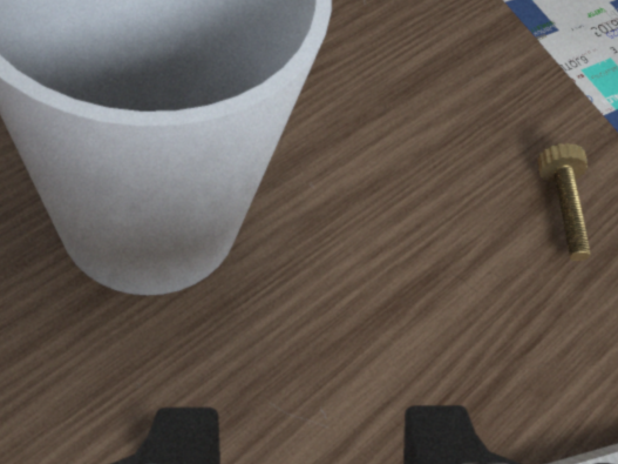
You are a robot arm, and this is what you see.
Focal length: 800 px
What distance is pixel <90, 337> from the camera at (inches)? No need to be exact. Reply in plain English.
Pixel <90, 337> appears at a camera distance of 8 inches.
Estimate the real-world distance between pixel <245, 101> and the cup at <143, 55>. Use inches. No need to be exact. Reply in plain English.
The cup at <143, 55> lies at a distance from pixel <245, 101> of about 3 inches.
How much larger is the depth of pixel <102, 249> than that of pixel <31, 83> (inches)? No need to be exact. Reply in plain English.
The camera's distance to pixel <102, 249> is greater than its distance to pixel <31, 83> by 2 inches.
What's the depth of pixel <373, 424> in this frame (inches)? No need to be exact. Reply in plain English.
The distance from the camera to pixel <373, 424> comes out to 8 inches.
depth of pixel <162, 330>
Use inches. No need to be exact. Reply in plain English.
Pixel <162, 330> appears at a camera distance of 8 inches.
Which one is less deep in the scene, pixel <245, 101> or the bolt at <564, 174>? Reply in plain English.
Of pixel <245, 101> and the bolt at <564, 174>, nearest the camera position is pixel <245, 101>.
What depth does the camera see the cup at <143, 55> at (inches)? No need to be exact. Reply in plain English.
The image puts the cup at <143, 55> at a depth of 8 inches.
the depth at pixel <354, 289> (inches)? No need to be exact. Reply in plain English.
Pixel <354, 289> is at a depth of 9 inches.
